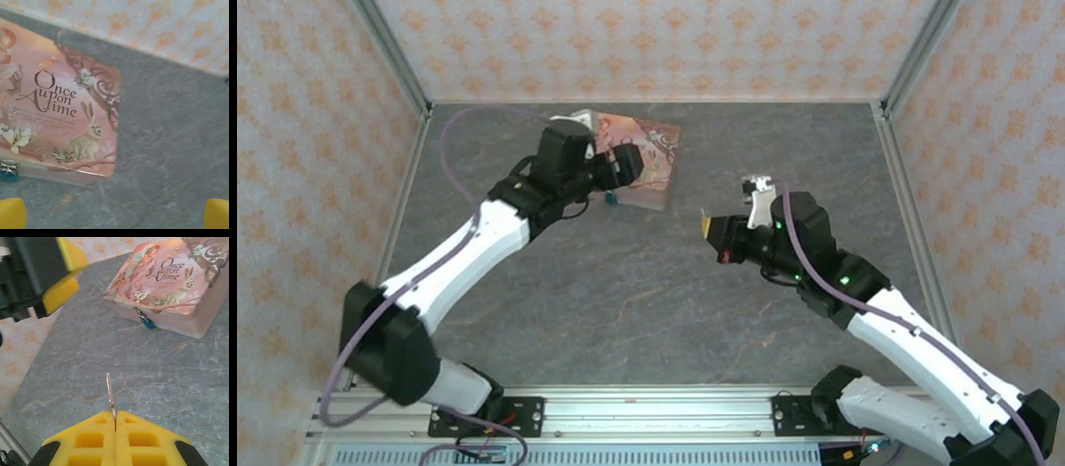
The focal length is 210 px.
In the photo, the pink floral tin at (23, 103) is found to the left of the gripper.
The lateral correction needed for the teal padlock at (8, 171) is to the left.
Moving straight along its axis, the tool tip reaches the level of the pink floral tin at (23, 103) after 164 mm.
